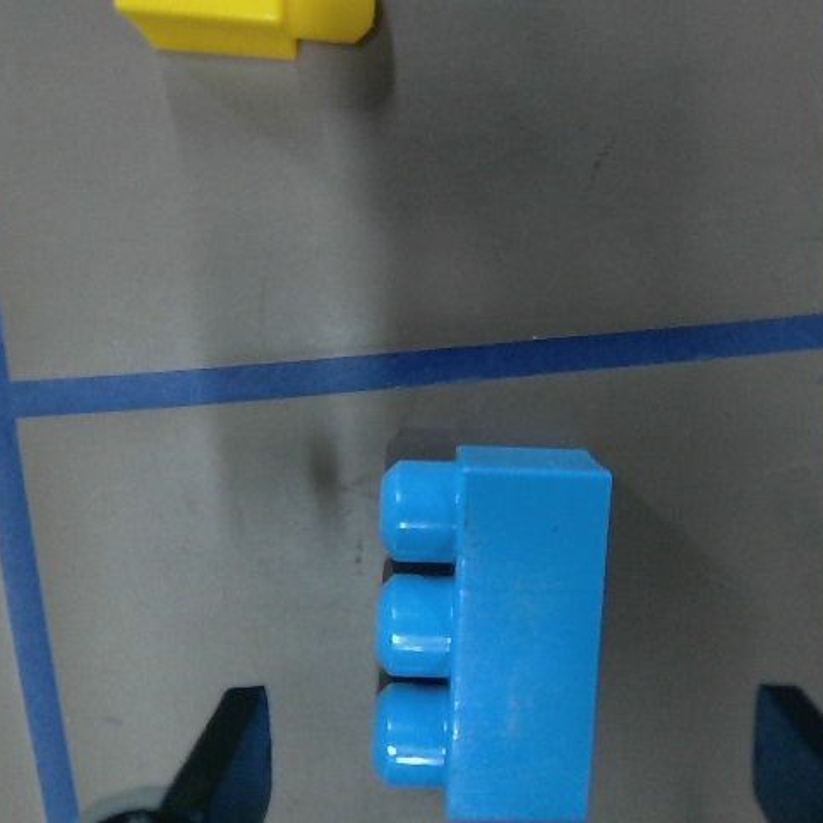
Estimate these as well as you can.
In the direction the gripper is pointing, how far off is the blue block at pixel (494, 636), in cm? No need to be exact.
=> 4 centimetres
